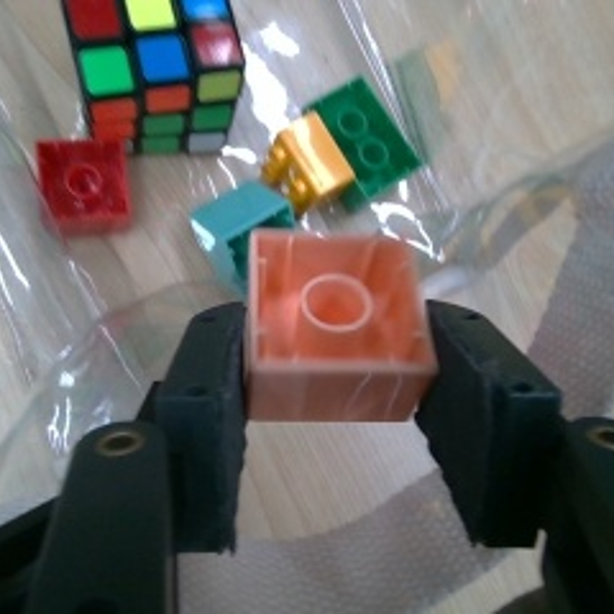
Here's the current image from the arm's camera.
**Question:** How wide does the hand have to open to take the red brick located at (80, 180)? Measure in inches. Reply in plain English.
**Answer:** The red brick located at (80, 180) has a width of 1.3 inches.

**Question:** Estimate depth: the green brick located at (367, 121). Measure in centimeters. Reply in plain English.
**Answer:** From where the picture was taken, the green brick located at (367, 121) is about 23.5 centimeters away.

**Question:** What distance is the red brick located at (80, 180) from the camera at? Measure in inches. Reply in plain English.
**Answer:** The red brick located at (80, 180) sits 8.2 inches from the camera.

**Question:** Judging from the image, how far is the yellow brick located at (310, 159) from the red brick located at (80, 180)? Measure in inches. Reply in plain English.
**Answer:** The segment joining the yellow brick located at (310, 159) and the red brick located at (80, 180) has a length of 3.5 inches.

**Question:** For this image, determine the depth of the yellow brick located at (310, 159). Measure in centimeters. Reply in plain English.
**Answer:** The yellow brick located at (310, 159) sits 21.8 centimeters from the camera.

